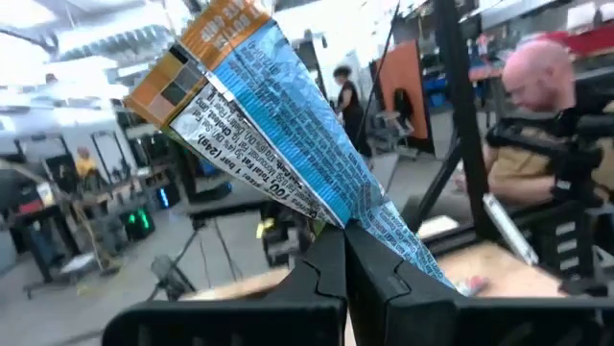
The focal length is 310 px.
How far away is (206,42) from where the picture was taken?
3.27 inches

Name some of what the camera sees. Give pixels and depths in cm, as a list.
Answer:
- blue bar [289,144]: 9.3 cm

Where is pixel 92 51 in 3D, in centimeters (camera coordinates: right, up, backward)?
(-269.2, 154.9, -381.1)

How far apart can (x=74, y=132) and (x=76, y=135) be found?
54mm

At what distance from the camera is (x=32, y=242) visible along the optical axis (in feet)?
10.052

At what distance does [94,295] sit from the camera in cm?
297.8

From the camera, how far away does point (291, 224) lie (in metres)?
0.487

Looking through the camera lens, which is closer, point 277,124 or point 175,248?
point 277,124

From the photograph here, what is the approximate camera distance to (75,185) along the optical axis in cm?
352.6

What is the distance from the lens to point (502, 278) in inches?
21.74

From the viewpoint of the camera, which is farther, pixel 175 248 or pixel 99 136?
pixel 99 136

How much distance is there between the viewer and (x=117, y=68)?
13.328ft

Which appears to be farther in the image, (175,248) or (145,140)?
(145,140)

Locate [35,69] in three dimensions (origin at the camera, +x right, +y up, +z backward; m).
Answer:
(-3.311, 1.290, -3.720)

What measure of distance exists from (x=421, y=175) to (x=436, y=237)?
9.837 ft

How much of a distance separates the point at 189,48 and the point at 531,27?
4.465 meters

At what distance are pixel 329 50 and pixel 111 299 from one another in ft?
13.164

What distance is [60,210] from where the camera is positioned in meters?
3.234
